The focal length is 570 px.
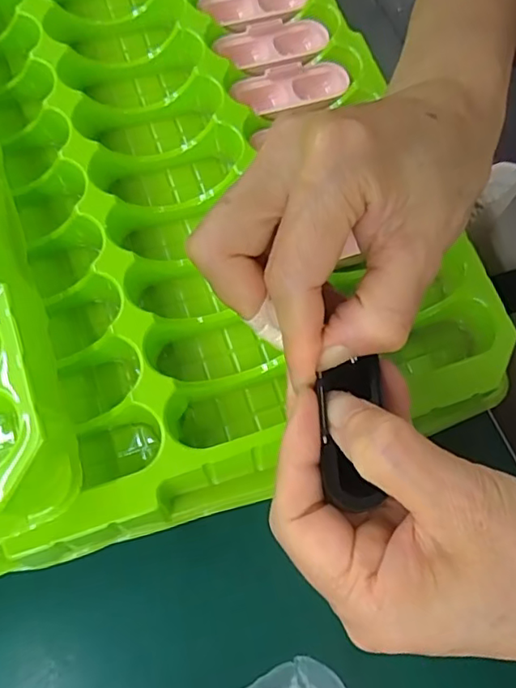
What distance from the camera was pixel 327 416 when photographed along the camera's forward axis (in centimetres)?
18.5

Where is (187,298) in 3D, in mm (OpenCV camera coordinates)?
(-33, -21, 274)

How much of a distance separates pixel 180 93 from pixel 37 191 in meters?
0.089

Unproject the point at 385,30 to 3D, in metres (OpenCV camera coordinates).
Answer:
(0.331, -0.792, 1.473)

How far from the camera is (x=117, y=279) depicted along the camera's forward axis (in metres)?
0.248

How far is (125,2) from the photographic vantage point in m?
0.343

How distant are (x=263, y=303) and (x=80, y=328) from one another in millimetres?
116

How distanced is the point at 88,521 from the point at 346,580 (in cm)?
9.9

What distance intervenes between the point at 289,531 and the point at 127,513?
0.223 ft

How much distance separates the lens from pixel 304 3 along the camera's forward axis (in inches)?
12.85

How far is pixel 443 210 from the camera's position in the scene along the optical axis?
0.584ft

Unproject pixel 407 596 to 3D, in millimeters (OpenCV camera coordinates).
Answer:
(43, 73, 159)

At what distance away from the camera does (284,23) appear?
32.0 centimetres

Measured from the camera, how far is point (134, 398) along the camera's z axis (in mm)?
230

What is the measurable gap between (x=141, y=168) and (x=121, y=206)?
3.6 cm

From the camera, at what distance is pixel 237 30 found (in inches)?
12.42

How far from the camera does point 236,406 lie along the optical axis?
25.4 cm
